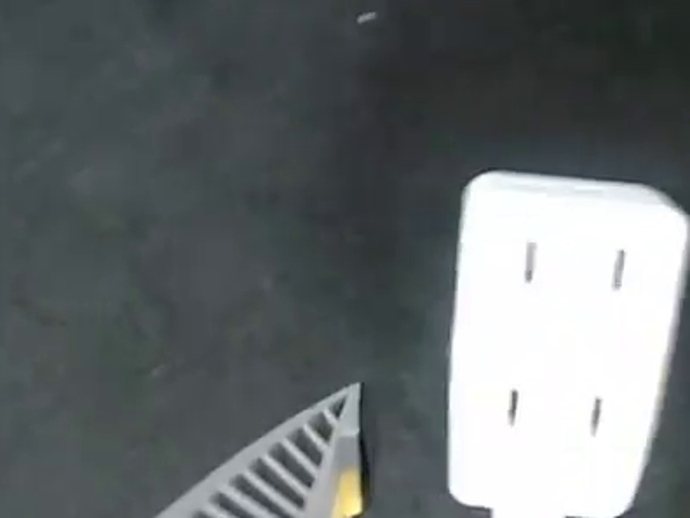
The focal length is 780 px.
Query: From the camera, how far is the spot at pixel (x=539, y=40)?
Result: Roughly 12.3 centimetres from the viewpoint.
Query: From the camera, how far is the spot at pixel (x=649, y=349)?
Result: Roughly 10.8 centimetres from the viewpoint.
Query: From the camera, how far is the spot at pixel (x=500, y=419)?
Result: Roughly 11.5 centimetres from the viewpoint.
